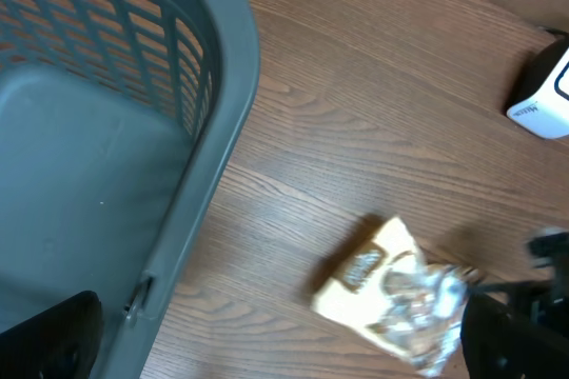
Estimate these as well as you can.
the packet depth value	42.1 centimeters
end effector lateral offset to the packet	right: 14.4 centimeters
